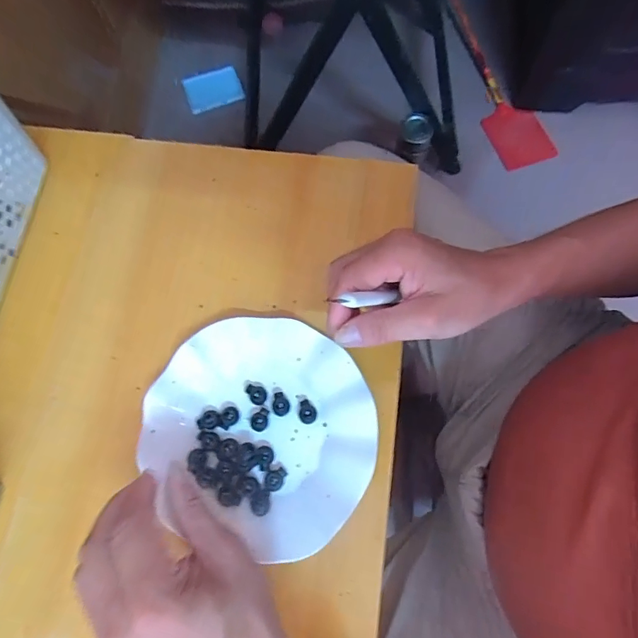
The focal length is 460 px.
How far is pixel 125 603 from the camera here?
0.219 meters

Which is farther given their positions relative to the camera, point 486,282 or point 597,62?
point 597,62

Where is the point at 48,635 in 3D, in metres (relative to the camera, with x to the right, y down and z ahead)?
(-0.204, 0.240, 0.345)

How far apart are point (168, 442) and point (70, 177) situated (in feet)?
0.949

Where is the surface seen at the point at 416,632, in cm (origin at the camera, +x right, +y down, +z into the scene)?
(8.1, 25.9, 37.8)

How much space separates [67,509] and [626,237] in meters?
0.483

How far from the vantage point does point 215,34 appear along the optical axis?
119.5 centimetres

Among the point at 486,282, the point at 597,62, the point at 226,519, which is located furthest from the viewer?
the point at 597,62

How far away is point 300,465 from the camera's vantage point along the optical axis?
0.371 meters

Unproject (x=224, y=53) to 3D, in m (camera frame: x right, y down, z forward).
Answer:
(-0.238, -0.669, 1.152)

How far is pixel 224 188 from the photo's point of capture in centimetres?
44.7

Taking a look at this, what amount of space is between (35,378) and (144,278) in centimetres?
13.0

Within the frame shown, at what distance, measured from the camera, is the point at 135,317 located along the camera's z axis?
1.370ft

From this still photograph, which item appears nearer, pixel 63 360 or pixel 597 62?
pixel 63 360

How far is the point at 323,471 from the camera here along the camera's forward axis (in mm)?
362

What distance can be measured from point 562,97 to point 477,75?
20.4 cm

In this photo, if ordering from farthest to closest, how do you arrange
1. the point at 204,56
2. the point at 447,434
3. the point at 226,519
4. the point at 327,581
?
the point at 204,56 → the point at 447,434 → the point at 327,581 → the point at 226,519

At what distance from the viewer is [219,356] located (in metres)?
0.388

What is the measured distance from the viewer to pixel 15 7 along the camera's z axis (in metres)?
0.672

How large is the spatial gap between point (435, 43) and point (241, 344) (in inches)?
42.28

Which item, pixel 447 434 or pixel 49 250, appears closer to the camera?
pixel 49 250

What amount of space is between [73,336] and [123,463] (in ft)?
0.414

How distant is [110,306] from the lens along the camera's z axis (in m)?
0.421
